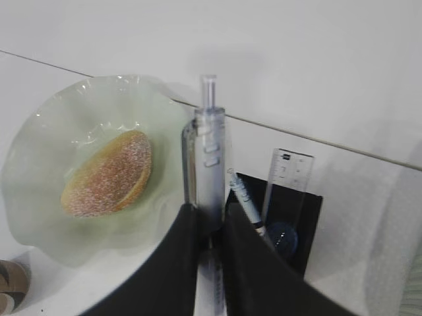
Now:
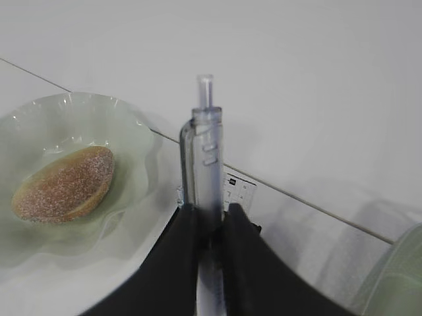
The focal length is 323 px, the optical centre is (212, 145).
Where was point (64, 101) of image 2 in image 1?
[83, 86]
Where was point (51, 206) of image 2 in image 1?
[101, 201]
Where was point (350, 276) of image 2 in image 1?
[412, 220]
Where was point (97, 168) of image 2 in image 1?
[136, 155]
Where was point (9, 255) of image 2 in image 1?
[74, 254]
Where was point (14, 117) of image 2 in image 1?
[37, 115]
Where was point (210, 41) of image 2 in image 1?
out of view
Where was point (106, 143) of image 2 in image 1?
[136, 124]
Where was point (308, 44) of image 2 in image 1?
out of view
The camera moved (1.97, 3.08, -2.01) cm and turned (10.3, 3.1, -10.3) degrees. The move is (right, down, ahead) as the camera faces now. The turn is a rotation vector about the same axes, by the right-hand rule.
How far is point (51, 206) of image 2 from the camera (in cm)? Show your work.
In image 1: (101, 201)
Lens distortion: small
With the camera's turn undone = (101, 201) rotated by (-10.3, -3.1, 10.3) degrees = (61, 241)
Parallax in y = 241 - 206 = 35 px
Pixels from centre = 241 - 145 = 96 px
Depth = (focal length × move down - pixels from centre × move ahead) / parallax = (323 × 3.08 - 96 × (-2.01)) / 35 = (994.84 - (-192.96)) / 35 = 1187.8 / 35 = 33.9 cm
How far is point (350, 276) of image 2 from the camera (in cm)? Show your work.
In image 1: (412, 220)
Lens distortion: small
With the camera's turn undone = (412, 220) rotated by (-10.3, -3.1, 10.3) degrees = (379, 316)
Parallax in y = 316 - 276 = 40 px
Pixels from centre = 316 - 145 = 171 px
Depth = (focal length × move down - pixels from centre × move ahead) / parallax = (323 × 3.08 - 171 × (-2.01)) / 40 = (994.84 - (-343.71)) / 40 = 1338.55 / 40 = 33.5 cm
